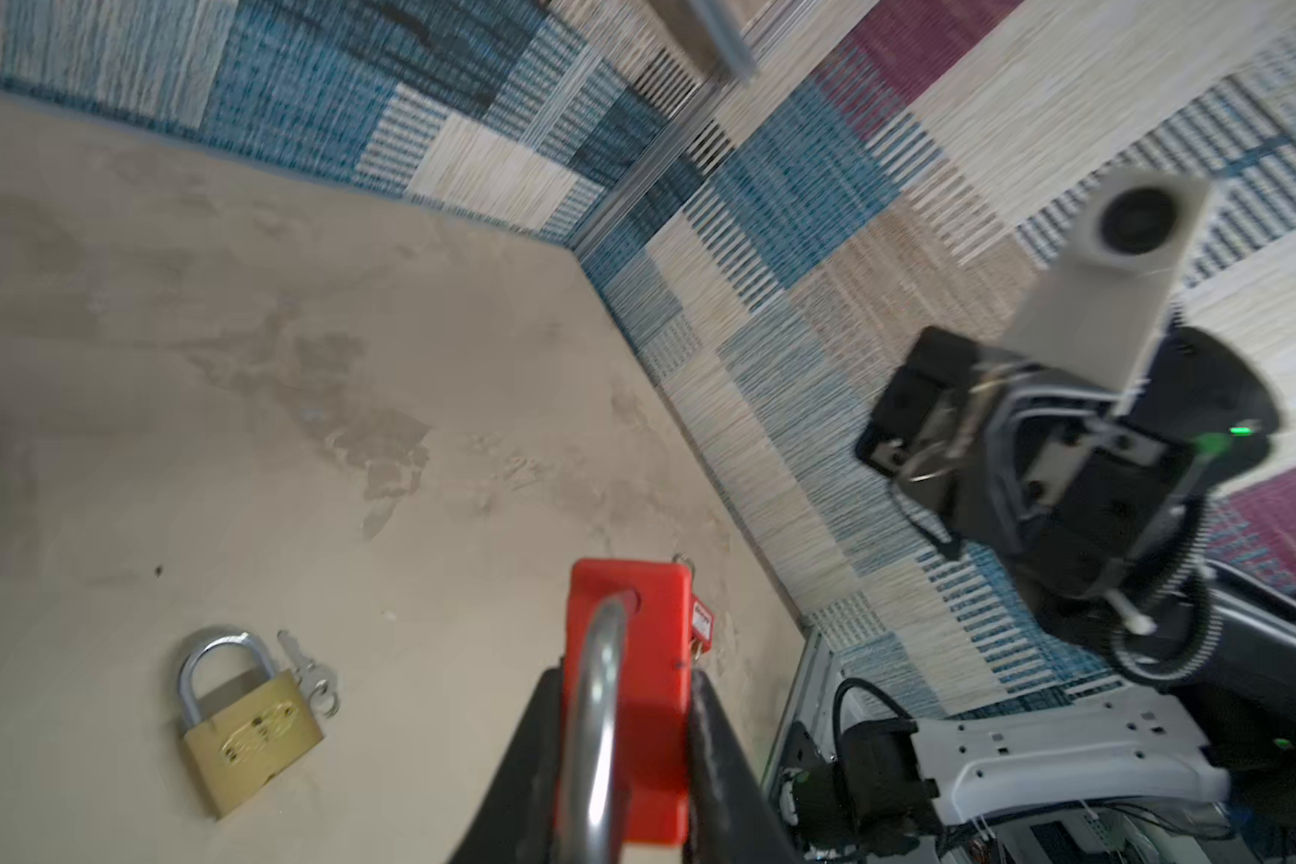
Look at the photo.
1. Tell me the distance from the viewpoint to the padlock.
243 mm
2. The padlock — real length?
74 mm
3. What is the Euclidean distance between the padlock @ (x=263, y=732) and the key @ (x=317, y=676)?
42 mm
